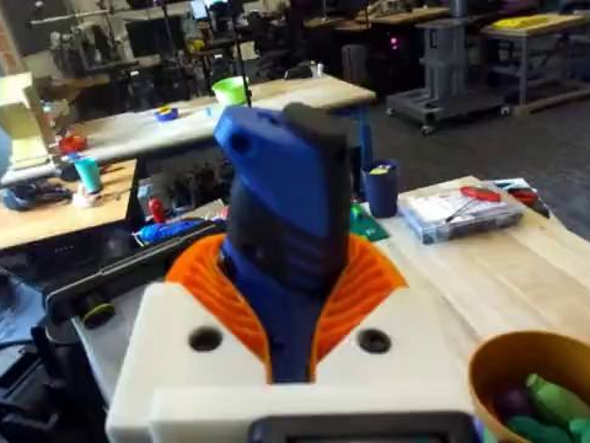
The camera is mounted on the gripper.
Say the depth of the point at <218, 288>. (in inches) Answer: 5.1 in.
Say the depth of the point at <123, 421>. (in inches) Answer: 3.6 in.
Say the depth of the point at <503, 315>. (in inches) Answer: 25.0 in.
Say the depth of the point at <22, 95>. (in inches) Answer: 77.6 in.
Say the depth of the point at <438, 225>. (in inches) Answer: 31.8 in.
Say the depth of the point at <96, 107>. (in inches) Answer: 147.6 in.
